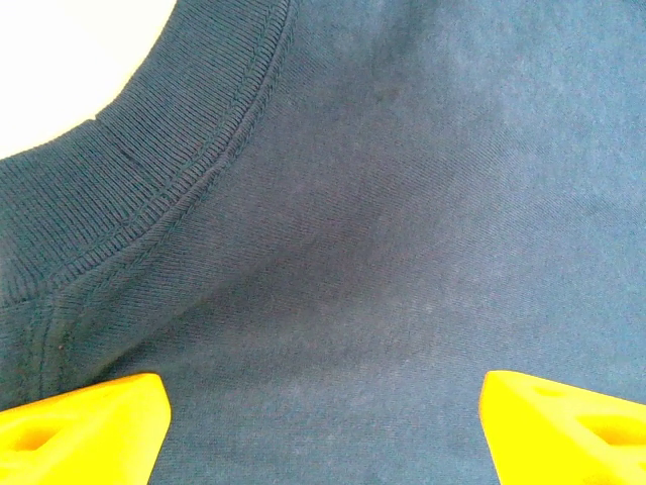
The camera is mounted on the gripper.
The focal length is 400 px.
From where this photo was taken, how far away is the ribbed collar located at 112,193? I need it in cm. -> It's roughly 8.4 centimeters from the lens.
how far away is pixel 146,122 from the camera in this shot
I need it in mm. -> About 86 millimeters from the camera.
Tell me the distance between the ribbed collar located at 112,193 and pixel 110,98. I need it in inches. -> About 0.8 inches apart.
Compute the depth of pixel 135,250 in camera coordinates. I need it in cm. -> 8.7 centimeters.
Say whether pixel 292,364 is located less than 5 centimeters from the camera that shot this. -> no
